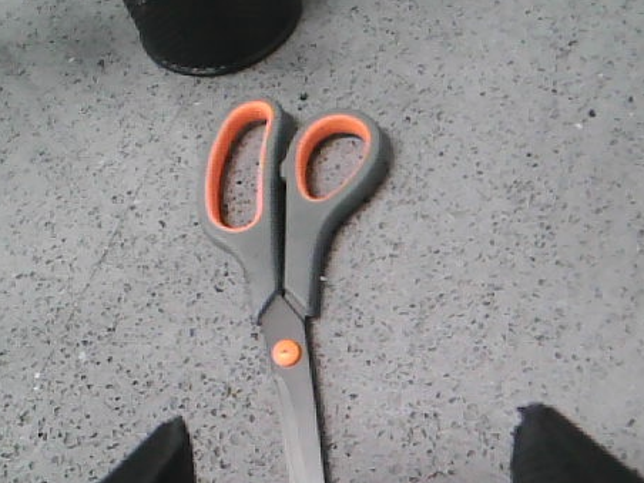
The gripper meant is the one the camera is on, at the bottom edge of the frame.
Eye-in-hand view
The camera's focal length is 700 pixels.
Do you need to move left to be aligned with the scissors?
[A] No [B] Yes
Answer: B
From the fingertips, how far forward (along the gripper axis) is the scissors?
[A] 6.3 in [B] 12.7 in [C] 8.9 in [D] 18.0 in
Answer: A
